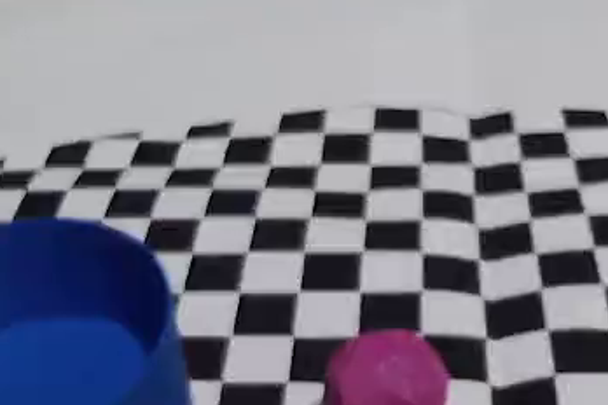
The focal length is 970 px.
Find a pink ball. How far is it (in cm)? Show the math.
Location: (386, 379)
Endpoints: (328, 391), (446, 399)
Span in pixels = √((446 - 328)² + (399 - 391)²) = 118 px
Physical span ≈ 3.1 cm
Distance = focal length × physical span / span in pixels = 970 × 3.1 / 118 = 25.5 cm
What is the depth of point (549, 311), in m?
0.30
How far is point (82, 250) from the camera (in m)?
0.28
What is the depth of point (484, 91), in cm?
42.0
